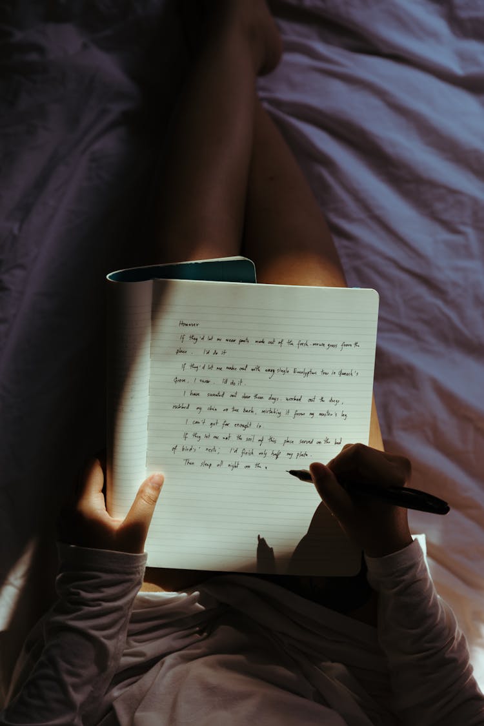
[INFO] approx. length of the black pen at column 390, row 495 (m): 0.124
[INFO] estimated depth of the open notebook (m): 0.752
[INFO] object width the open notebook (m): 0.218
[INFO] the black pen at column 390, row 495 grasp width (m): 0.011
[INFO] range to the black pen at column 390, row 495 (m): 0.684
